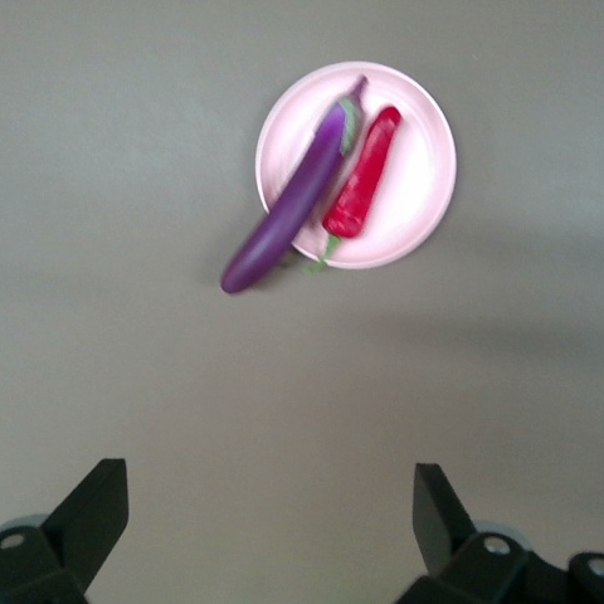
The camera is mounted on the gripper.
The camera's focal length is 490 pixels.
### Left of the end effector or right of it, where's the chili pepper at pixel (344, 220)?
right

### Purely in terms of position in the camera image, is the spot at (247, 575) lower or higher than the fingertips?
lower

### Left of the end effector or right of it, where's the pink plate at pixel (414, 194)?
right

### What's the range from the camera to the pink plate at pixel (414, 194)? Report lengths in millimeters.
508

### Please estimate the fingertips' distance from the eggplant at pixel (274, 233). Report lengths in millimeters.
339

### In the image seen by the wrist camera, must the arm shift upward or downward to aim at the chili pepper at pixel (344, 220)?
up

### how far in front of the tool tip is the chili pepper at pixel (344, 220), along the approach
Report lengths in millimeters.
334

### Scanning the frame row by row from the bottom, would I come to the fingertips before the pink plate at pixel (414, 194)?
yes

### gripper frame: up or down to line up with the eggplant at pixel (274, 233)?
up

